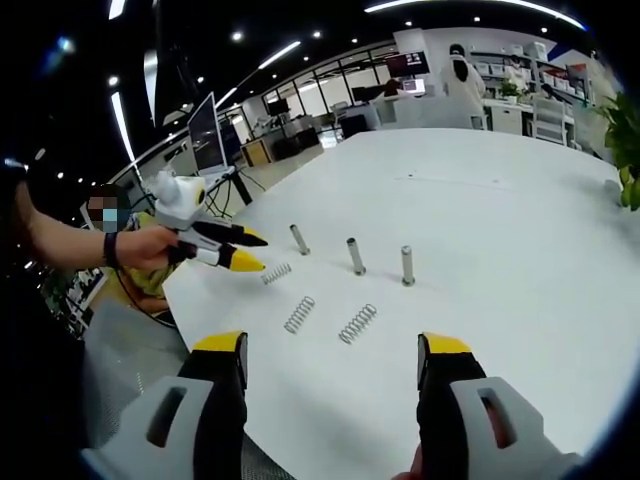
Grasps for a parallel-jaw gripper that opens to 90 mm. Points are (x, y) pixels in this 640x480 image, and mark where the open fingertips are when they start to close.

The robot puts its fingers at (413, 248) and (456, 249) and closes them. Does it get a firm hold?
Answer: No

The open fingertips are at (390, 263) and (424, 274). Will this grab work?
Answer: Yes

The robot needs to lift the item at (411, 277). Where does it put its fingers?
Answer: [[395, 268], [419, 266]]

